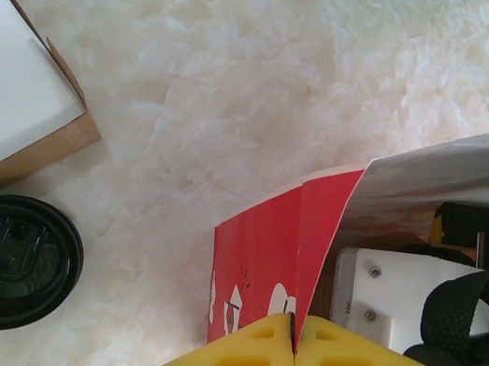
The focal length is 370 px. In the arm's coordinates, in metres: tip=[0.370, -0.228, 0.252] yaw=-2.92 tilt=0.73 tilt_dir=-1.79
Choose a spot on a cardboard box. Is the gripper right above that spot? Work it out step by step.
Cardboard box: pixel (32, 148)
Spot straight below the gripper: (197, 290)
Offset right in the picture ≈ -0.118 m
Offset up in the picture ≈ 0.095 m
Picture right, in the arm's axes = (cos(yaw), sin(yaw)) = (cos(-2.92), sin(-2.92)) = (-0.976, -0.220)
Picture up, in the arm's axes = (-sin(yaw), cos(yaw)) = (0.220, -0.976)
Move = offset right × picture right + offset up × picture up = -0.118 × (-0.976, -0.220) + 0.095 × (0.220, -0.976) = (0.136, -0.067) m
Target = tip + move = (0.370, -0.228) + (0.136, -0.067) = (0.506, -0.295) m
Length of the move = √(0.136² + (-0.067)²) = 0.152 m
Lined up (within 0.02 m)? 0.152 ≥ 0.02, so no
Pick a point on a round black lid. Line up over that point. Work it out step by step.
Round black lid: pixel (40, 240)
Spot straight below the gripper: (197, 290)
Offset right in the picture ≈ -0.113 m
Offset up in the picture ≈ 0.037 m
Picture right, in the arm's axes = (cos(yaw), sin(yaw)) = (cos(-2.92), sin(-2.92)) = (-0.976, -0.220)
Picture up, in the arm's axes = (-sin(yaw), cos(yaw)) = (0.220, -0.976)
Move = offset right × picture right + offset up × picture up = -0.113 × (-0.976, -0.220) + 0.037 × (0.220, -0.976) = (0.118, -0.011) m
Target = tip + move = (0.370, -0.228) + (0.118, -0.011) = (0.488, -0.239) m
Length of the move = √(0.118² + (-0.011)²) = 0.119 m
Already lined up (within 0.02 m)? 0.119 ≥ 0.02, so no
